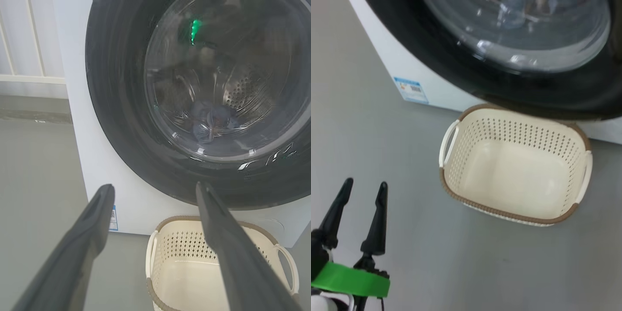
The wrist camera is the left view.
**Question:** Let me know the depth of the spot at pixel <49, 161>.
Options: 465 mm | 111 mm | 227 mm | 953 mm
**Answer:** 953 mm

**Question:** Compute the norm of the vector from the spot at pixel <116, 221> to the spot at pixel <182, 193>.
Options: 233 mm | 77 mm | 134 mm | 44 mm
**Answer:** 233 mm

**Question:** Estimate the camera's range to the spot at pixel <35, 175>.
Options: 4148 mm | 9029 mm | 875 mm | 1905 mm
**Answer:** 875 mm

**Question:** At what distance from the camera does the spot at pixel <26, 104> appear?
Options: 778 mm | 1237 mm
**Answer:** 1237 mm

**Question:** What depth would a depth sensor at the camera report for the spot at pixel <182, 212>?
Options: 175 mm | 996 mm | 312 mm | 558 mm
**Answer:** 558 mm

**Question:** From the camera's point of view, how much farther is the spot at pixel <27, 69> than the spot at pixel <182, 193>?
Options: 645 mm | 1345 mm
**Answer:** 645 mm

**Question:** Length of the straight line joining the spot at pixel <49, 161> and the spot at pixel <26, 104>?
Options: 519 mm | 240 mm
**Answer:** 519 mm

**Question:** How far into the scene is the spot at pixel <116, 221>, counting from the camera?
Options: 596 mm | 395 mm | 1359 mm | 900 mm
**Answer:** 596 mm

